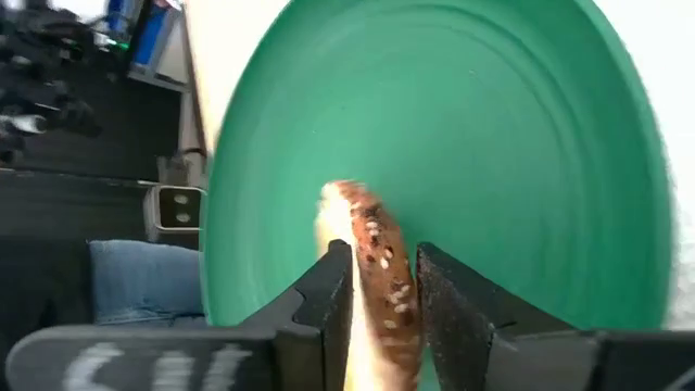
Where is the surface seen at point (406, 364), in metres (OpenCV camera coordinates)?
(0.016, 0.046, 0.097)

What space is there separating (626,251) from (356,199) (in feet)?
0.272

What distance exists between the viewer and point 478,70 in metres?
0.154

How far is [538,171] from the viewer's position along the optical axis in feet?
0.431

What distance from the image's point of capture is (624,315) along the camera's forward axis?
101mm

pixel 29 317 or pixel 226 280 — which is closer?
pixel 226 280

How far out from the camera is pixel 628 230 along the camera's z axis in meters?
0.105

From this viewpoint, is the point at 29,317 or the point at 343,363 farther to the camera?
the point at 29,317

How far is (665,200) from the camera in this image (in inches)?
3.67

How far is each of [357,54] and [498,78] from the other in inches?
3.37

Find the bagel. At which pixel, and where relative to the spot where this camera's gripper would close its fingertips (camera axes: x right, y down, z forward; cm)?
(375, 273), offset (-0.3, 0.2, -1.2)

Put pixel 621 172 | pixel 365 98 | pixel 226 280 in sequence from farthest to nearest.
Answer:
pixel 226 280 > pixel 365 98 > pixel 621 172

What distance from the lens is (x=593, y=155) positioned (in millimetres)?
117

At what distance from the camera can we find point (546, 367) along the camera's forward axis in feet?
0.151

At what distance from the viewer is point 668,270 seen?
0.092 metres

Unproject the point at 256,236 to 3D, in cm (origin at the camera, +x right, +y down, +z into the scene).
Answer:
(-6.3, 2.7, 24.6)

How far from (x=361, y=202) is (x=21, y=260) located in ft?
1.880

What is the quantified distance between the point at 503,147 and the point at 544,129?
0.053ft
